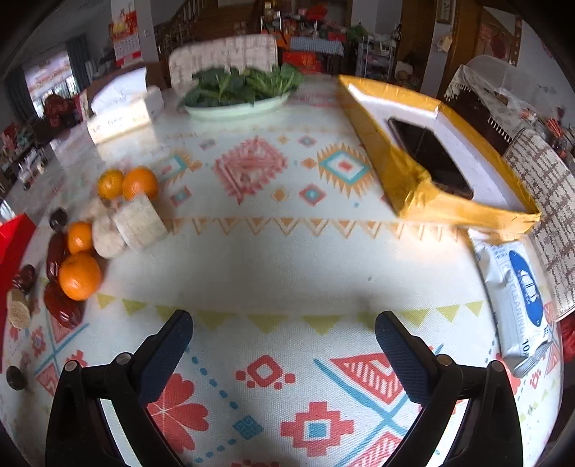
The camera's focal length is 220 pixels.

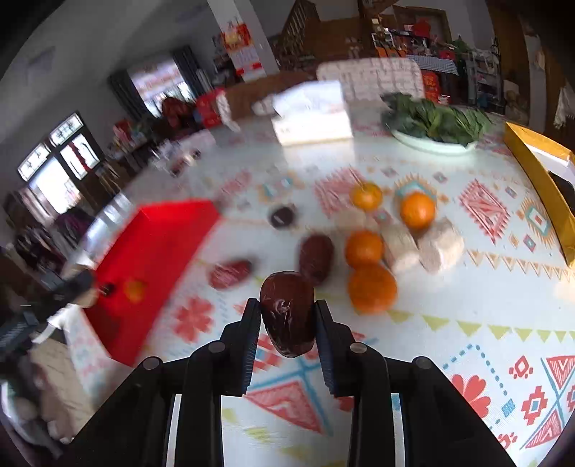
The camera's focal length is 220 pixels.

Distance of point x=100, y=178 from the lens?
3.159 m
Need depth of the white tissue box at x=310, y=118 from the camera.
0.337 m
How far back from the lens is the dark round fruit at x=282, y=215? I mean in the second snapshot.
0.230 m
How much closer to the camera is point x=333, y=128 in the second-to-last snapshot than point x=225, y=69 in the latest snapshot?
1.829 m
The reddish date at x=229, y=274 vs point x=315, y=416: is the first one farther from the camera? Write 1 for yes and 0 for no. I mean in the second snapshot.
1
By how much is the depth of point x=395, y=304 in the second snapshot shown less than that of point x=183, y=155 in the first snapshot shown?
0.063 m
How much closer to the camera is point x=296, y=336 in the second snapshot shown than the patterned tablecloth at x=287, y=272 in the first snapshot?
0.028 m
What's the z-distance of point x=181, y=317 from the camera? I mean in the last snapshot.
0.207 m
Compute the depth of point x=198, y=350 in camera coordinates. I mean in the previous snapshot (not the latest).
0.108 m
